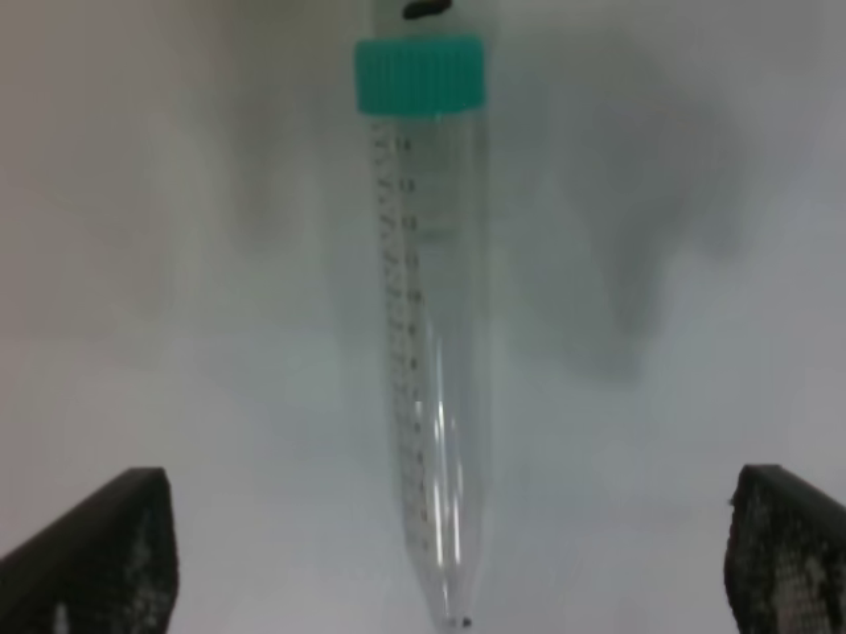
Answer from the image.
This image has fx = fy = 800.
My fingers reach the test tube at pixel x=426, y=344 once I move 1mm to the left, 4mm up and 54mm forward.
